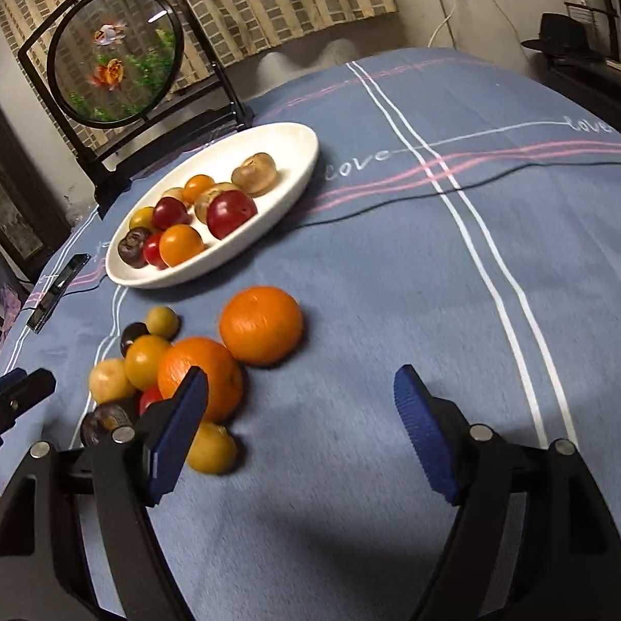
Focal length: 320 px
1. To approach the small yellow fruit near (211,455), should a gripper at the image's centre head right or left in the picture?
Left.
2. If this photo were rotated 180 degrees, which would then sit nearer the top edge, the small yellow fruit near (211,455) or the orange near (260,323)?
The small yellow fruit.
